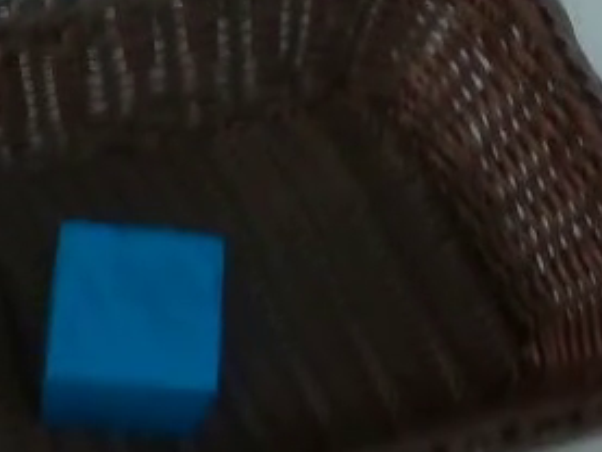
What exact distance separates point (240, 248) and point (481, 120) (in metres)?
0.097

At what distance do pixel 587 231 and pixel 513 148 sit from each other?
41 millimetres

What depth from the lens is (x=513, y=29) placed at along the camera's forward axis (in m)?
0.471

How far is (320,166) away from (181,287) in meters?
0.111

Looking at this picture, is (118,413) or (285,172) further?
(285,172)

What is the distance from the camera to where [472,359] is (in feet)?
1.510

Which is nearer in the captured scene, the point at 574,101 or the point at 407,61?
the point at 574,101

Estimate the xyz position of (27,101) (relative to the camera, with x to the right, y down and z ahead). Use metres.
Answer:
(-0.091, -0.042, 0.440)

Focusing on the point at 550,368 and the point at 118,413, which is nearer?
the point at 118,413

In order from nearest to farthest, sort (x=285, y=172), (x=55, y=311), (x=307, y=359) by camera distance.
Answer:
(x=55, y=311), (x=307, y=359), (x=285, y=172)

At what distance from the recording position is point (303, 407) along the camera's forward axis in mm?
437

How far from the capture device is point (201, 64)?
0.464m

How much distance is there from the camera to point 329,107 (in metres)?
0.495

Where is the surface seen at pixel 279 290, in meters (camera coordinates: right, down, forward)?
(-0.007, 0.022, 0.455)

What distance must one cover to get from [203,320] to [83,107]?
10.7cm

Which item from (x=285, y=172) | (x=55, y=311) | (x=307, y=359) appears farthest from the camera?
(x=285, y=172)

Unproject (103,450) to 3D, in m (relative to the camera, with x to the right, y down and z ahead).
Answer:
(-0.062, 0.071, 0.411)

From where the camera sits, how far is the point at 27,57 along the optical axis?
0.428 m

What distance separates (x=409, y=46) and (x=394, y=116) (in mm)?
26

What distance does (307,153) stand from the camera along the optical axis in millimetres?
483

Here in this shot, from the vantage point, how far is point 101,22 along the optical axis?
17.00 inches

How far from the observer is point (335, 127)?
0.491 m

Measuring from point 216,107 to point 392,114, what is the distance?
0.068 meters
